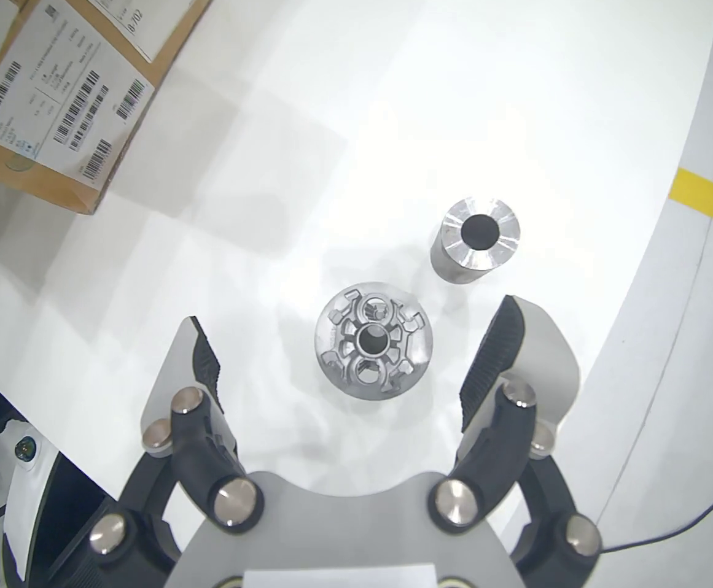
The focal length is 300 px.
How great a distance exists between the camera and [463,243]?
14.4cm

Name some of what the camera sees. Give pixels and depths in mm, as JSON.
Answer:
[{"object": "ribbed metal disc", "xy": [373, 347], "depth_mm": 140}, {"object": "short metal cylinder", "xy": [480, 240], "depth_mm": 143}]

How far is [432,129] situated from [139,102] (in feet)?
0.810

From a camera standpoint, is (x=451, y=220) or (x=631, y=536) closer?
(x=451, y=220)

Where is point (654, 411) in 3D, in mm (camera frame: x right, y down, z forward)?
(715, 285, 662)

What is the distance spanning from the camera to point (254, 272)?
0.704 feet

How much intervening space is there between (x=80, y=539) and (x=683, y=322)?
1.370 meters

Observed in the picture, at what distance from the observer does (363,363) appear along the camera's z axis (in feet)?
0.462

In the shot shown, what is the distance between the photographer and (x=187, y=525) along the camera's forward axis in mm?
202

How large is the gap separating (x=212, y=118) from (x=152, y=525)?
262 millimetres

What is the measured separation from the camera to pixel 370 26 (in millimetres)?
213

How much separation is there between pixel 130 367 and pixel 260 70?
0.835 feet

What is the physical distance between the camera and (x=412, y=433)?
0.186 meters

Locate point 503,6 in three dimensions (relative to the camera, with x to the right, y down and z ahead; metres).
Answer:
(0.108, -0.211, 0.196)

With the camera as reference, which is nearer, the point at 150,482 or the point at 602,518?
the point at 150,482

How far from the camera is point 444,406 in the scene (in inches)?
7.24

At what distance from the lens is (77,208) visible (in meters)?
0.239

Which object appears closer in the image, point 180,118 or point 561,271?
point 561,271
